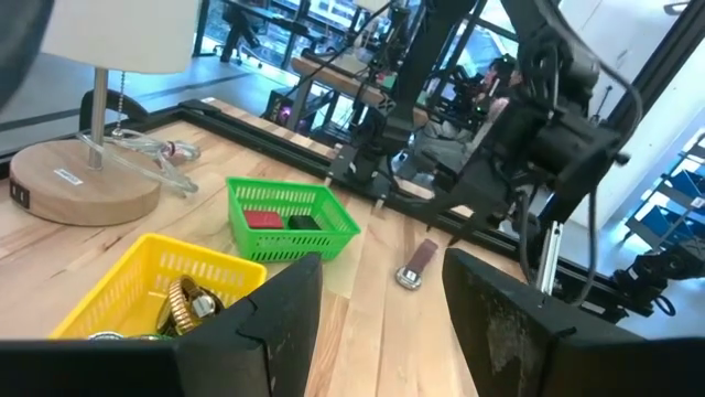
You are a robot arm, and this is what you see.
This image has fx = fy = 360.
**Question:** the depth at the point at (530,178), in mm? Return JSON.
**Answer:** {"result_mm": 386}

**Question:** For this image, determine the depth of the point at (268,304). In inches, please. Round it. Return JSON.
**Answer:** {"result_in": 3}

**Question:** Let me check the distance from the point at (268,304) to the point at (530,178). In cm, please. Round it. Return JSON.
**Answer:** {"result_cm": 38}

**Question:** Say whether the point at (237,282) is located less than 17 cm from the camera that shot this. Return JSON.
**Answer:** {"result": false}

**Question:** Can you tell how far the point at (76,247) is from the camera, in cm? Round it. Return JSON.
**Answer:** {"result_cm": 34}

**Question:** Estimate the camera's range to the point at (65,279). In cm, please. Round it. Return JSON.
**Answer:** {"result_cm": 31}

